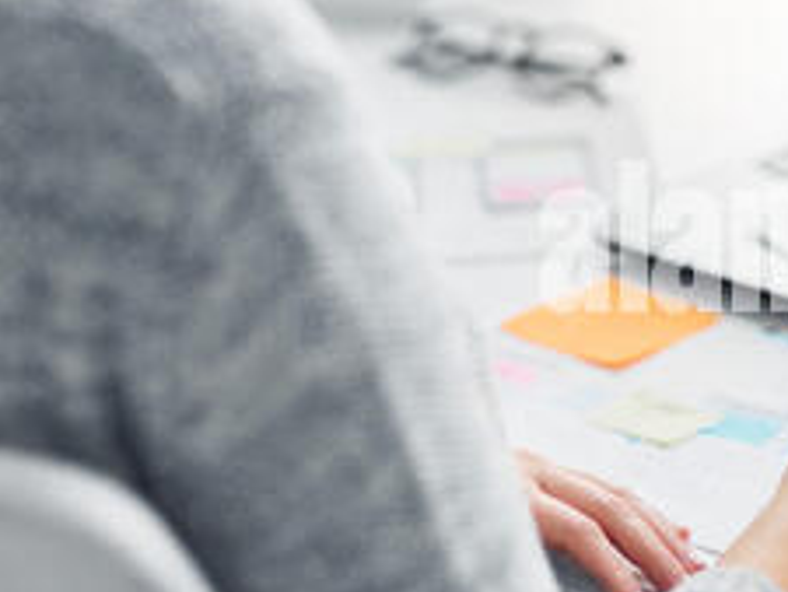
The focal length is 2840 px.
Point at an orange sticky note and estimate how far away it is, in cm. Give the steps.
Pixel: (611, 324)
Edge pixels: (506, 327), (716, 320)
Size in the image = √((716 - 506)² + (327 - 320)²) = 210 px
Real size ≈ 9.5 cm
Distance = focal length · real size / size in the image = 2840 · 9.5 / 210 = 128.5 cm
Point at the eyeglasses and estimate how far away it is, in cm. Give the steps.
Pixel: (513, 50)
Edge pixels: (411, 40), (625, 64)
Size in the image = √((625 - 411)² + (64 - 40)²) = 215 px
Real size ≈ 11.9 cm
Distance = focal length · real size / size in the image = 2840 · 11.9 / 215 = 157.2 cm
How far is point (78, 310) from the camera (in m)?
0.925
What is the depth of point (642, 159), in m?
1.462
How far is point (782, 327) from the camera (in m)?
1.291
